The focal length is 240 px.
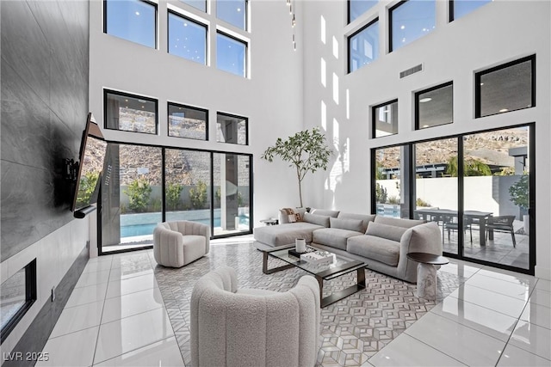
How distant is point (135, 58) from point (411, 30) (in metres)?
6.04

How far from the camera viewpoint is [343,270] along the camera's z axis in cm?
297

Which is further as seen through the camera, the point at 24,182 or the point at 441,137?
the point at 441,137

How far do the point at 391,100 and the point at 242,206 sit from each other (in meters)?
4.60

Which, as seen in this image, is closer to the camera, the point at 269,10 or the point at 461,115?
the point at 461,115

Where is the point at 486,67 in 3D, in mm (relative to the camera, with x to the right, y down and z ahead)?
(3690, -2029, 4230)

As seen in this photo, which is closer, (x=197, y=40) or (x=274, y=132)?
(x=197, y=40)

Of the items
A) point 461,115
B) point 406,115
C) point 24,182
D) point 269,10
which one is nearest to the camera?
point 24,182

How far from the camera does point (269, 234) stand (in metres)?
4.91

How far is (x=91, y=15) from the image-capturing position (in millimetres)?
4656

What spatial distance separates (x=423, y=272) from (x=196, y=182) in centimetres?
496

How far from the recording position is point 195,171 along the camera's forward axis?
235 inches

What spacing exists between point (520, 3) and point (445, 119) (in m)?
1.90

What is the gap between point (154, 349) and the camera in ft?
6.83

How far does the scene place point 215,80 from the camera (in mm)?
6195

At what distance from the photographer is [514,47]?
12.8 ft

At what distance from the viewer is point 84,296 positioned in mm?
3041

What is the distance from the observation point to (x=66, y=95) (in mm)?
2922

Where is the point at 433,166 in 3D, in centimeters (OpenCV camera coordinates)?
(321, -35, 492)

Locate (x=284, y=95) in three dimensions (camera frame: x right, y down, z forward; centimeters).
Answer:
(28, -272, 749)

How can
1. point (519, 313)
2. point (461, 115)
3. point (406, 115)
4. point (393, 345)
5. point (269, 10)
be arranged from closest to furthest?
point (393, 345)
point (519, 313)
point (461, 115)
point (406, 115)
point (269, 10)

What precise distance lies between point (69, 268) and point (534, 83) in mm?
7130

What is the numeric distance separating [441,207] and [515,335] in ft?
9.67
